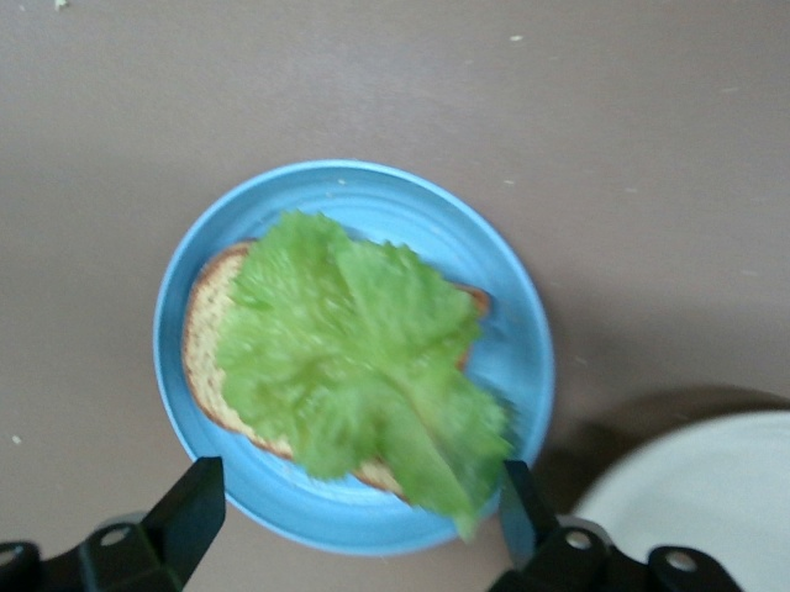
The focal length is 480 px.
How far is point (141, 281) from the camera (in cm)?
26.8
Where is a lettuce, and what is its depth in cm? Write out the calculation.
Location: (343, 333)
Edge pixels: (231, 309), (506, 421)
Size in the image = √((506 − 231)² + (421 − 309)²) = 297 px
Real size ≈ 13.8 cm
Depth = focal length × real size ÷ size in the image = 480 × 13.8 ÷ 297 = 22.3 cm
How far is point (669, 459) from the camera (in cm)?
21.5
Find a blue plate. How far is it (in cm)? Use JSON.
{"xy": [379, 202], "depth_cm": 22.0}
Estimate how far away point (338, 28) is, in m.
0.226
